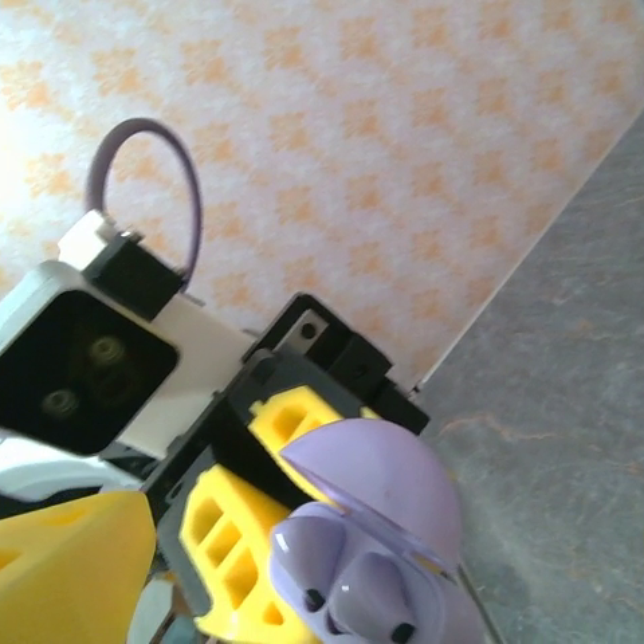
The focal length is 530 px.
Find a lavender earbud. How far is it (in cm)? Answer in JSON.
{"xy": [368, 603], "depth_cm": 8.7}
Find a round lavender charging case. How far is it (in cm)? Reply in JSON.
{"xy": [397, 510], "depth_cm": 8.6}
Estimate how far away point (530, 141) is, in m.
0.768
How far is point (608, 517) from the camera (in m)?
0.442
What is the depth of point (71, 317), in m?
0.132
